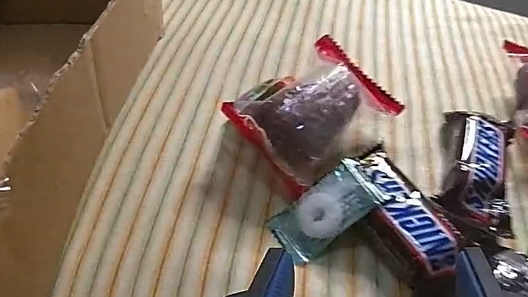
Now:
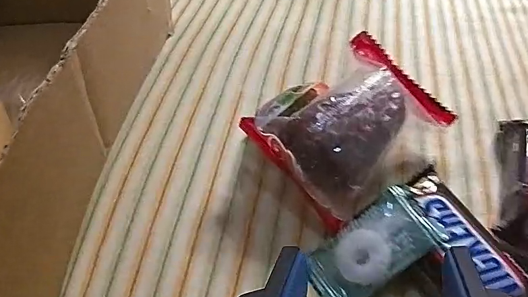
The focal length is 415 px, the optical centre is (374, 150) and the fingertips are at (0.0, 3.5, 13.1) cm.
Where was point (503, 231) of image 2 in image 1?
[440, 198]
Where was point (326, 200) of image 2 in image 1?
[291, 169]
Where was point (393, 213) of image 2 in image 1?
[344, 179]
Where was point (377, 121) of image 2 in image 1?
[334, 106]
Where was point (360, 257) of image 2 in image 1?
[317, 215]
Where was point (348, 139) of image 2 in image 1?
[309, 119]
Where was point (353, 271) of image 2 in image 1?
[311, 227]
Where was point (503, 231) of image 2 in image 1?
[440, 199]
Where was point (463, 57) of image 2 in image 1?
[417, 59]
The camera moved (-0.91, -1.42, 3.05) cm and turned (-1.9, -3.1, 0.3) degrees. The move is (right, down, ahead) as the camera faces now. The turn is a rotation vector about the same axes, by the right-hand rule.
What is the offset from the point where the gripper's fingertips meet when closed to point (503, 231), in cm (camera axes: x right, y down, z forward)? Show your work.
Match in image 1: (440, 198)
Lens distortion: small
Corrected for the turn = (440, 198) rotated by (1.9, 3.1, -0.3) degrees = (463, 184)
Shift in y = 184 − 231 = -47 px
Pixels from centre = 184 − 150 = 34 px
Depth = (focal length × move down − pixels from centre × move ahead) ÷ shift = (415 × (-1.42) − 34 × 3.05) ÷ (-47) = (-589.3 − 103.7) ÷ (-47) = -693 ÷ (-47) = 14.7 cm
Right of the camera ≈ 4.8 cm
Down from the camera ≈ 3.0 cm
From the fingertips = (right, down, depth) − fingertips = (4.8, 3.0, 14.7) − (0.0, 3.5, 13.1) = (4.8, -0.5, 1.6) cm
Between the fingers? no
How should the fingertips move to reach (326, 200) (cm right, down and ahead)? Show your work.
Match in image 1: (291, 169)
Lens distortion: small
Corrected for the turn = (291, 169) rotated by (1.9, 3.1, -0.3) degrees = (314, 155)
Shift in y = 155 − 200 = -45 px
Pixels from centre = 155 − 150 = 5 px
Depth = (focal length × move down − pixels from centre × move ahead) ÷ shift = (415 × (-1.42) − 5 × 3.05) ÷ (-45) = (-589.3 − 15.25) ÷ (-45) = -604.55 ÷ (-45) = 13.4 cm
Right of the camera = (x − centre x) × depth ÷ focal length = (326 − 374) × 13.4 ÷ 415 = -1.5 cm
Down from the camera = (y − centre y) × depth ÷ focal length = (200 − 150) × 13.4 ÷ 415 = 1.6 cm
From the fingertips = (right, down, depth) − fingertips = (-1.5, 1.6, 13.4) − (0.0, 3.5, 13.1) = (-1.5, -1.9, 0.3) cm
Between the fingers? maybe
